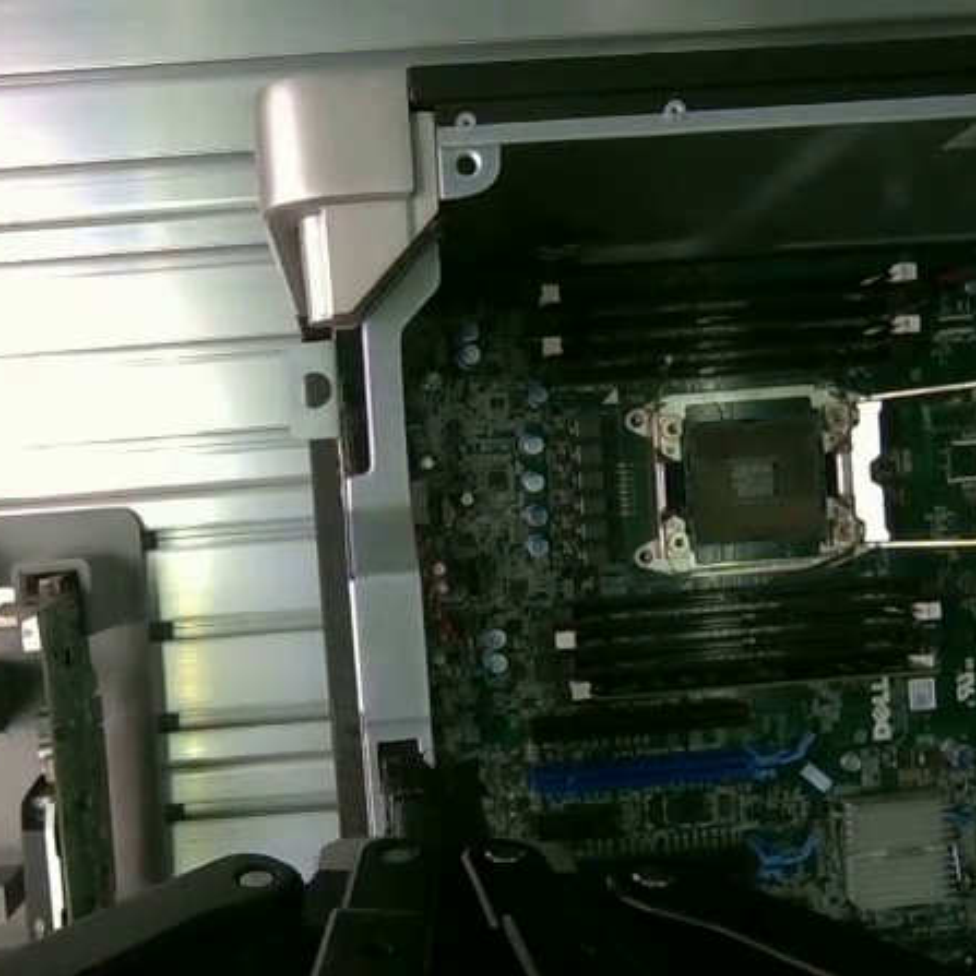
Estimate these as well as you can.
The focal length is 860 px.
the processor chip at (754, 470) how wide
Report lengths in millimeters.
56

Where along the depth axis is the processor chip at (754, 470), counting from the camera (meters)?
0.351

